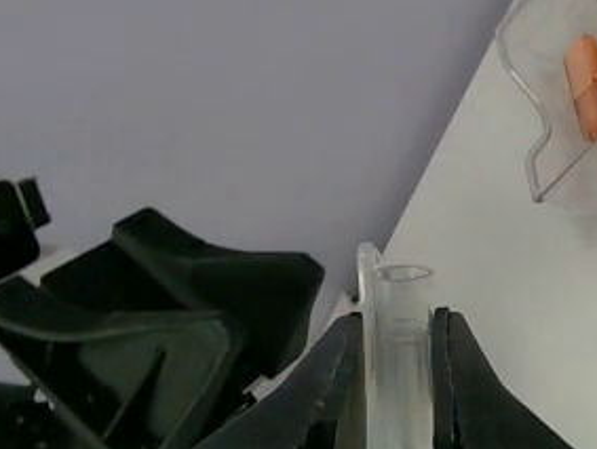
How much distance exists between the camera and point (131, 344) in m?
0.316

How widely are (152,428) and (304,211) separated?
464 millimetres

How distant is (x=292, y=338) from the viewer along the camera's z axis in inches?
12.58

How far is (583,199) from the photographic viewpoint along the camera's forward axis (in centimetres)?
44.3

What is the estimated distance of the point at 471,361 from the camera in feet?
0.374

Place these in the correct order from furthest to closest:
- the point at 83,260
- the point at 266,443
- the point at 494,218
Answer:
the point at 494,218, the point at 83,260, the point at 266,443

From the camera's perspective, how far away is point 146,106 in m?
0.705

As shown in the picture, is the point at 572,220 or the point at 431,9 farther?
the point at 431,9

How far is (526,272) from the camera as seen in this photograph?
0.544m

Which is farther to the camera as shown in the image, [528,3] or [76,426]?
[528,3]

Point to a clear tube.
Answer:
(403, 391)

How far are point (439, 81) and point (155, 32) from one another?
0.797 feet

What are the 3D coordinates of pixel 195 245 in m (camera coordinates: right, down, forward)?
(-0.043, 0.009, 0.373)

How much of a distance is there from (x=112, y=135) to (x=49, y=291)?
1.225ft

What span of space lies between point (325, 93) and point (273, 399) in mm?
633

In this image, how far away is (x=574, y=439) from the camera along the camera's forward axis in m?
0.452

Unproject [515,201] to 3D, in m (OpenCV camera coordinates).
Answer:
(0.155, -0.017, 0.583)

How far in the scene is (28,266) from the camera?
387 mm
